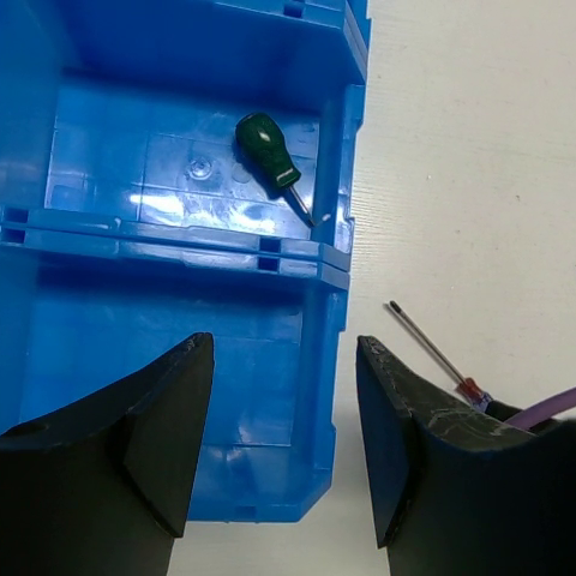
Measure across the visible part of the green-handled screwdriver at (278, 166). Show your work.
Actual span ≈ 9.4 cm
Endpoints: (245, 116), (313, 217)
Apparent span = √((313 − 245)² + (217 − 116)²) = 122 px
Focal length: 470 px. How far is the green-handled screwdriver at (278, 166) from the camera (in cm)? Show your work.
Depth = focal length × actual span ÷ apparent span = 470 × 9.4 ÷ 122 = 36.2 cm
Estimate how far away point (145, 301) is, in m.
0.36
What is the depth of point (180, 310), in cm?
36.5
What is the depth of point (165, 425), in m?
0.10
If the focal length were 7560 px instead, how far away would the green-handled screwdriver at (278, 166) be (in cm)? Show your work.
Depth = focal length × actual span ÷ apparent span = 7560 × 9.4 ÷ 122 = 582.5 cm
